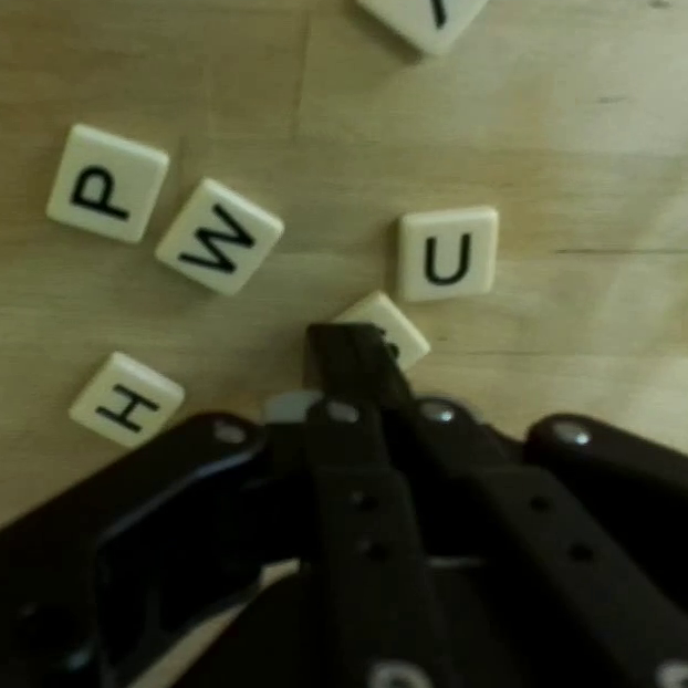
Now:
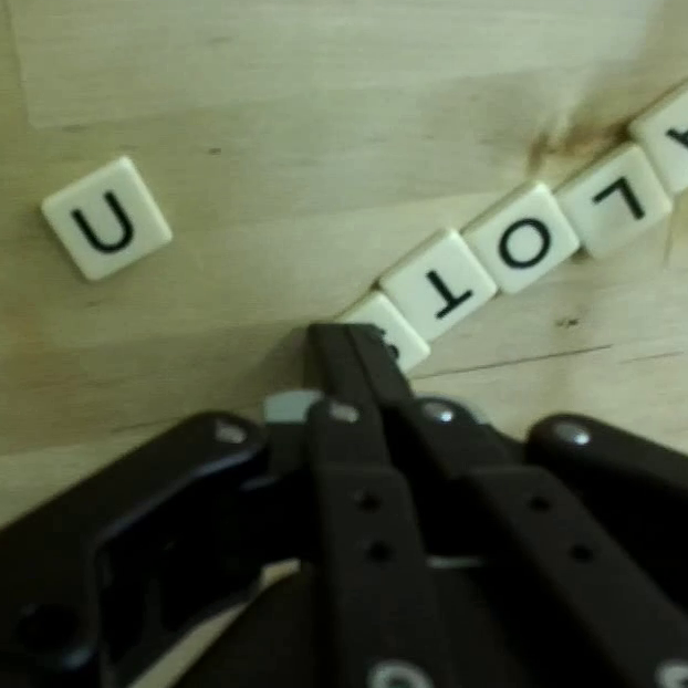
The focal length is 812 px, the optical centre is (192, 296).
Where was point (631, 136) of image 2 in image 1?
out of view
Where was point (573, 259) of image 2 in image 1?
out of view
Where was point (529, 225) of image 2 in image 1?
out of view
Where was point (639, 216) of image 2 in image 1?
out of view
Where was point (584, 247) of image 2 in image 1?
out of view
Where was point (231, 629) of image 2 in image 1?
on the gripper
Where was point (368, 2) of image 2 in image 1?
out of view
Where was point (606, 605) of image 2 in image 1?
on the gripper
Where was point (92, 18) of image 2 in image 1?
out of view
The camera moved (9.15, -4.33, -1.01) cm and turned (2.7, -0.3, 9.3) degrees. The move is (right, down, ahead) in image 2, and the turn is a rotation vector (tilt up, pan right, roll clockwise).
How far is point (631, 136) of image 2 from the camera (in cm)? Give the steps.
Same point in image 1: out of view, so can't triangulate
Depth by eye ≈ 16.3 cm
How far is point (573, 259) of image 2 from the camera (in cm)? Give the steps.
Same point in image 1: out of view, so can't triangulate
Depth by eye ≈ 17.4 cm
